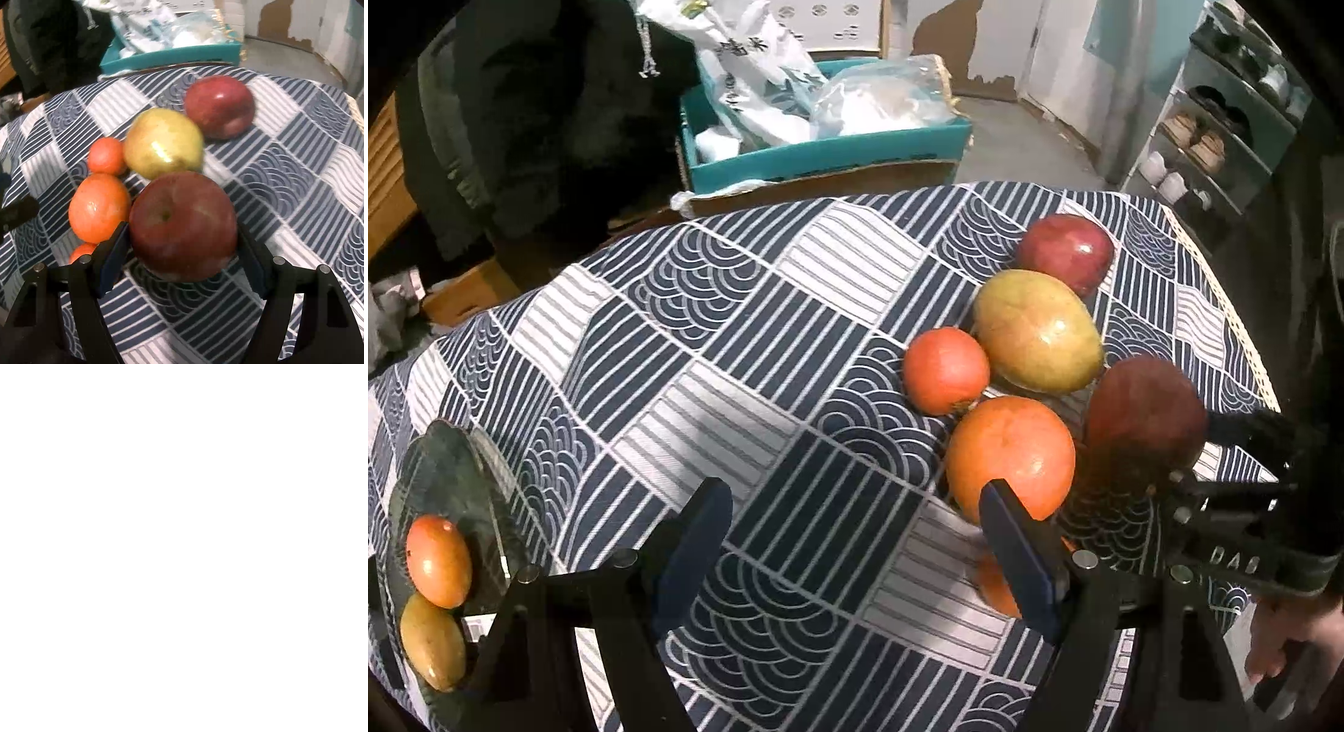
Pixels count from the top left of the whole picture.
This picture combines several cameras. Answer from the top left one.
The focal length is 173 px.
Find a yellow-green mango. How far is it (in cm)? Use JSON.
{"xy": [163, 142], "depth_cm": 13.2}
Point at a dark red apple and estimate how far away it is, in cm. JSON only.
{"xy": [183, 223], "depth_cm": 8.7}
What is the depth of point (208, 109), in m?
0.143
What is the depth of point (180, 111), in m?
0.208
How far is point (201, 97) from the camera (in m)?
0.142
